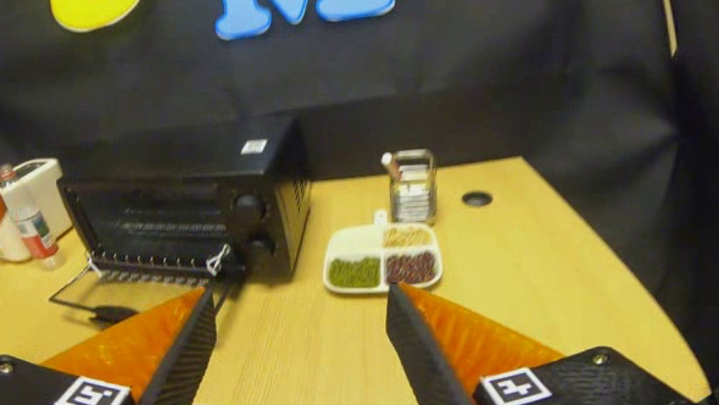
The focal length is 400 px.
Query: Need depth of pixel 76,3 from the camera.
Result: I'd estimate 0.58m.
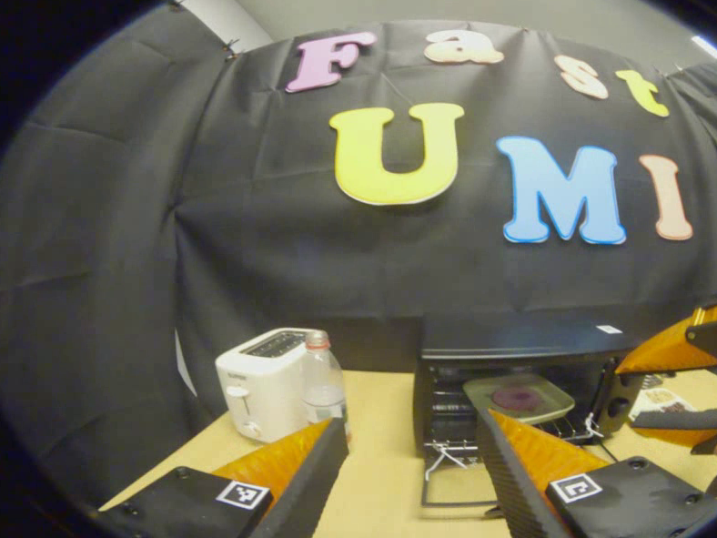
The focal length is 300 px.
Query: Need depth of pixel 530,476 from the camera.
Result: I'd estimate 0.06m.
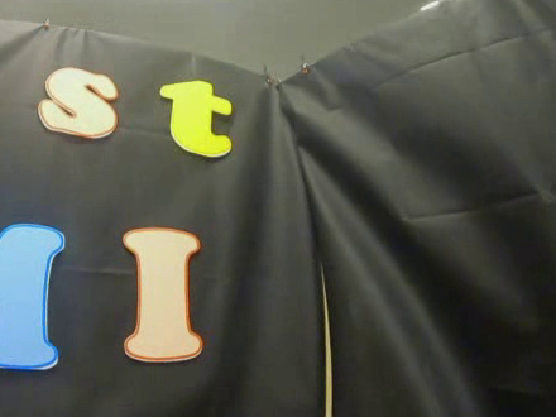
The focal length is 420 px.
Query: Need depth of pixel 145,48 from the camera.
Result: I'd estimate 1.13m.
